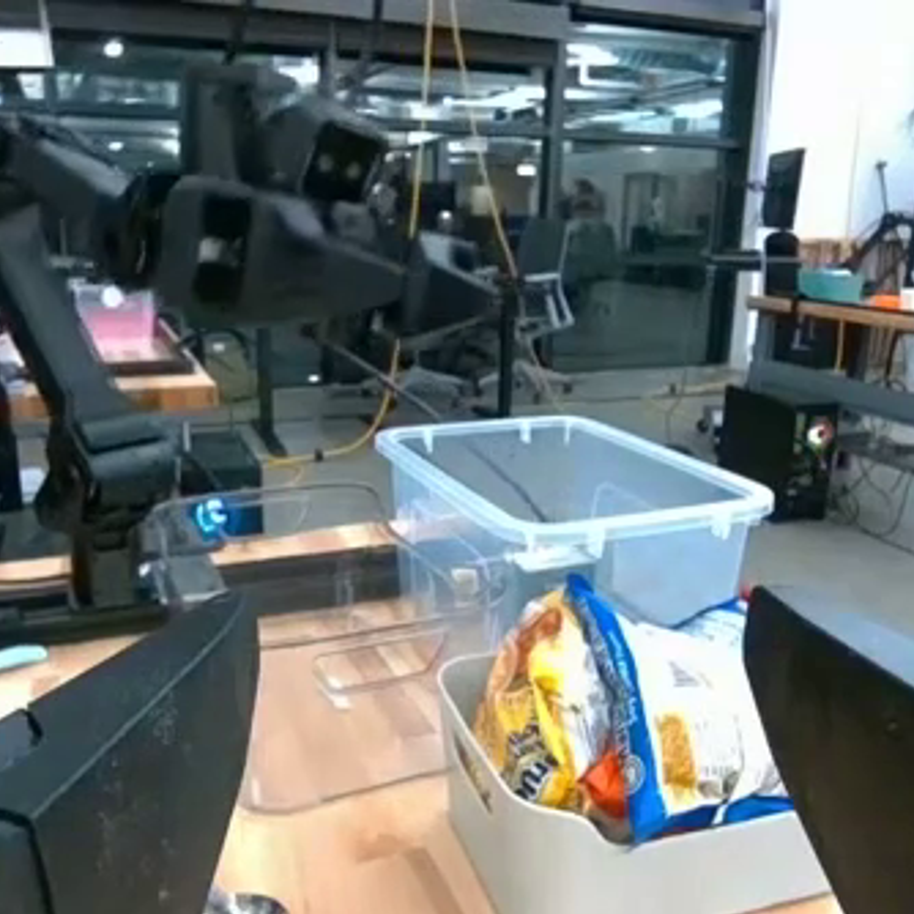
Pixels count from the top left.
estimated depth of the white basket seen at 592,893:
0.372 metres
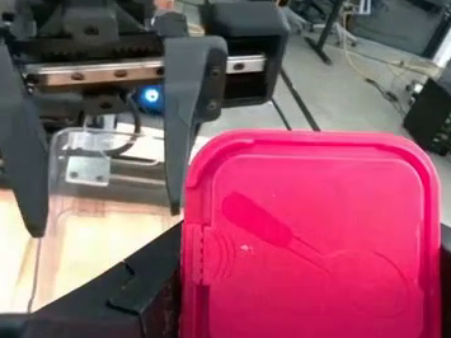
estimated depth of the red lid seen at 313,299:
0.073 metres
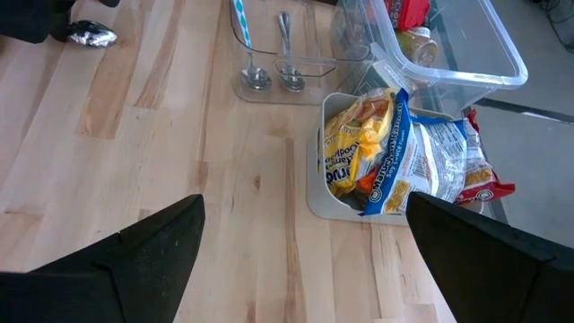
estimated depth of the snack bag seen at 357,129:
0.310 metres
